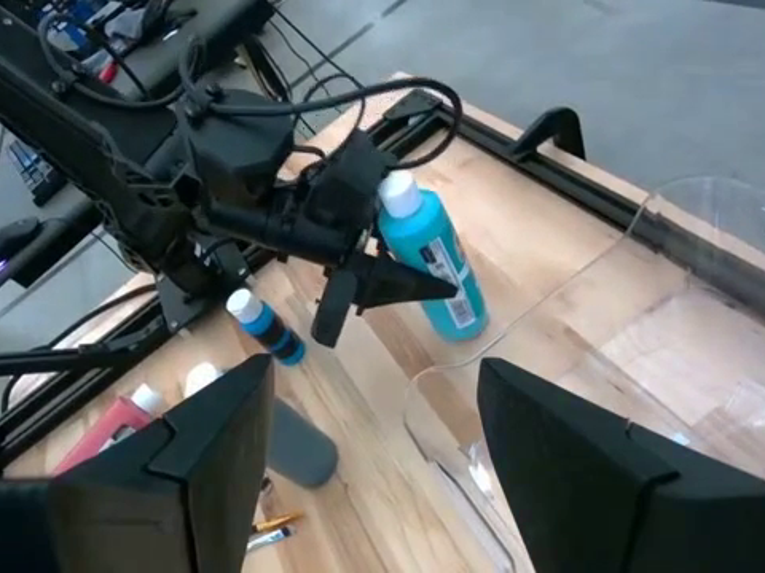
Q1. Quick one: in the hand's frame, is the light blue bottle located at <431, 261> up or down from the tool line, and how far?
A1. down 2.5 inches

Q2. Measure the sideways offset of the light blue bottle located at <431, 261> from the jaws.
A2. right 2.6 inches

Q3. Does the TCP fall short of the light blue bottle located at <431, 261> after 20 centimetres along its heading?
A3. yes

